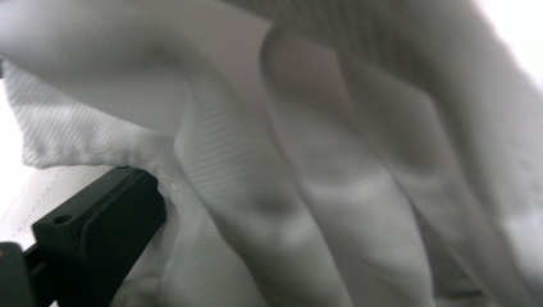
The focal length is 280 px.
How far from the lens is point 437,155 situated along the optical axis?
9.5cm

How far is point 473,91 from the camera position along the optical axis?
9.0cm

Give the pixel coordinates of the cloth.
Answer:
(320, 159)

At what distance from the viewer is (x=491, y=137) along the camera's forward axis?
9.1 cm

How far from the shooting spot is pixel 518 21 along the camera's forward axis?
0.293 feet

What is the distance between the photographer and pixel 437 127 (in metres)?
0.094
